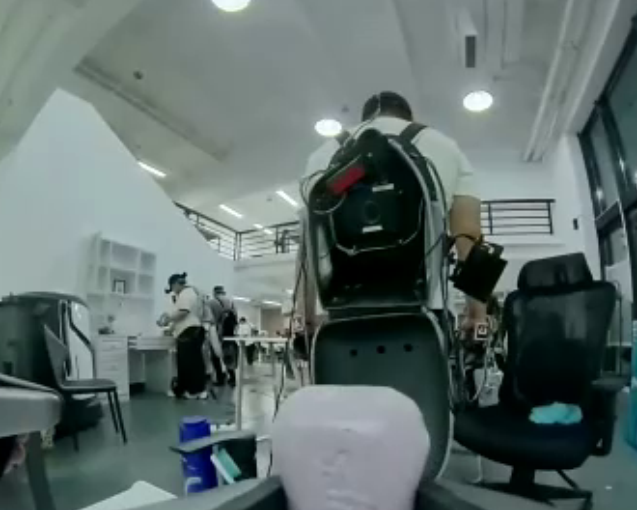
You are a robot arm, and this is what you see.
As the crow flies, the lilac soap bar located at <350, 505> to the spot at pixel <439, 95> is 5.79 meters.
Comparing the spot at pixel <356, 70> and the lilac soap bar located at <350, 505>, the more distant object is the spot at pixel <356, 70>.
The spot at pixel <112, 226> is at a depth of 3.18 meters.
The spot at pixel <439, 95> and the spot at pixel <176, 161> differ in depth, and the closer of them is the spot at pixel <439, 95>.
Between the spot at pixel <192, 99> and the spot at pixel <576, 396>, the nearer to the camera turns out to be the spot at pixel <576, 396>.
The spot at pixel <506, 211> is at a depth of 5.02 meters.
